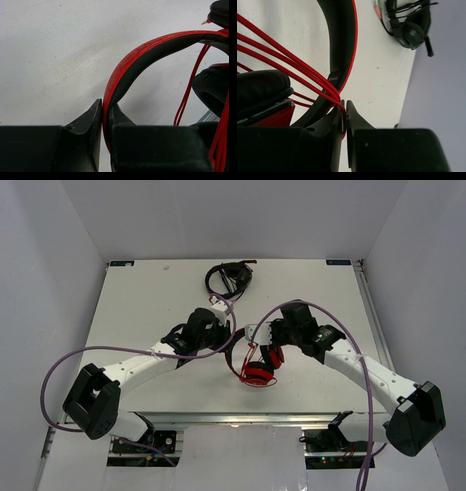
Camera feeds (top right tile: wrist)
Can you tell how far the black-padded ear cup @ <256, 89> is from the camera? It's about 8.1 centimetres away.
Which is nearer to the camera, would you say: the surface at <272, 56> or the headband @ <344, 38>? The headband @ <344, 38>, by the look of it.
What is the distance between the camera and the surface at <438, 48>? Looks like 49.9 centimetres.
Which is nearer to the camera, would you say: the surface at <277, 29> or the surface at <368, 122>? The nearer one is the surface at <277, 29>.
